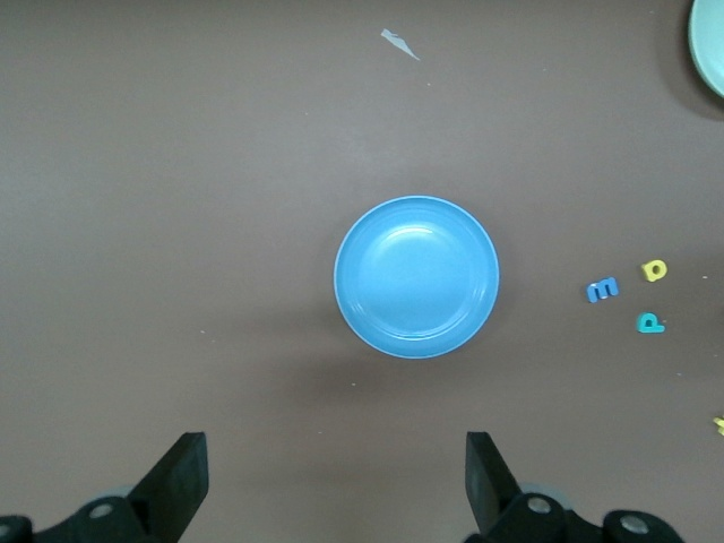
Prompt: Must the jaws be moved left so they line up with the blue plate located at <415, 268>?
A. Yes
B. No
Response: B

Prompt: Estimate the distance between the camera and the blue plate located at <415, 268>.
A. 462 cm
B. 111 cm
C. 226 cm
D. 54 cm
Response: D

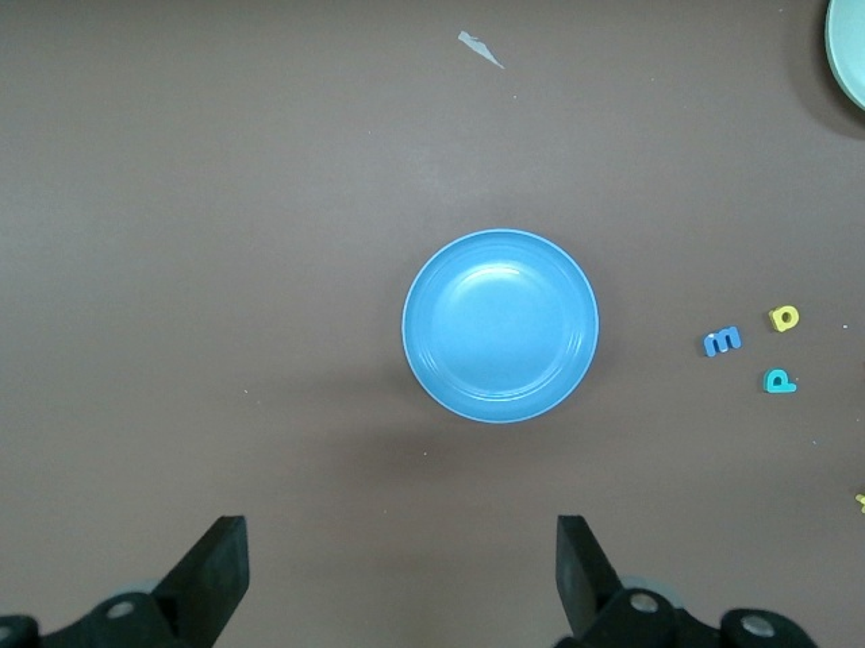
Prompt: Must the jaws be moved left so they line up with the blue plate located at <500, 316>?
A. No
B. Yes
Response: A

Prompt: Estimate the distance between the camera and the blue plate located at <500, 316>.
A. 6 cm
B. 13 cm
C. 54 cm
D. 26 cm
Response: C

